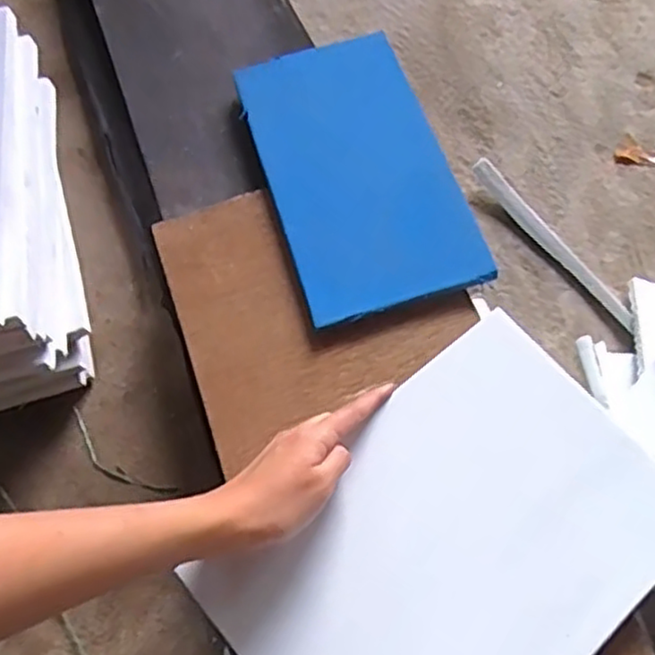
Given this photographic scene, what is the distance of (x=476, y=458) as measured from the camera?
48.1cm

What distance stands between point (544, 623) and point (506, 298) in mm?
293

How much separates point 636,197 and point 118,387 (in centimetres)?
51.6

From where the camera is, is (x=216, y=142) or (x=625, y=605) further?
(x=216, y=142)

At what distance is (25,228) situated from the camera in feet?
1.736

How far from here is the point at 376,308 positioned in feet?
1.818

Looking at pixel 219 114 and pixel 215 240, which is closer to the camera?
pixel 215 240

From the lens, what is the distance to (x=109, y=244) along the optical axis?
66.3cm

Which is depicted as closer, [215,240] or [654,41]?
[215,240]

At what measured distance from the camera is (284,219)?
23.40 inches

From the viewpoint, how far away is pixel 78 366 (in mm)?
578

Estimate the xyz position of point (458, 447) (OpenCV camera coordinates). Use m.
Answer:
(0.090, 0.083, 0.481)

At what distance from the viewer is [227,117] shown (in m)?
0.674

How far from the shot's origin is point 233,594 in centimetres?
41.3

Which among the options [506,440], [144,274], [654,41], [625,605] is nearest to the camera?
[625,605]

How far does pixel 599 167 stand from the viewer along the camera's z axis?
2.265ft

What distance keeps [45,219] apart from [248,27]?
297 mm

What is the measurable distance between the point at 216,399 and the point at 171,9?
444mm

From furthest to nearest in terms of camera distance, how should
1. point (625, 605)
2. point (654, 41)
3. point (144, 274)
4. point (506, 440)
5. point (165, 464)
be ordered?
point (654, 41)
point (144, 274)
point (165, 464)
point (506, 440)
point (625, 605)

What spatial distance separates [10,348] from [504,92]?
21.51 inches

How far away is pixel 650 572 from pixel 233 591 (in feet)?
0.848

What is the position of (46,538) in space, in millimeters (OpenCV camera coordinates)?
(-121, 91, 302)

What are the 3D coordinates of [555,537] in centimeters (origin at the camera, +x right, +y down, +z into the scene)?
(14.9, 13.7, 46.0)
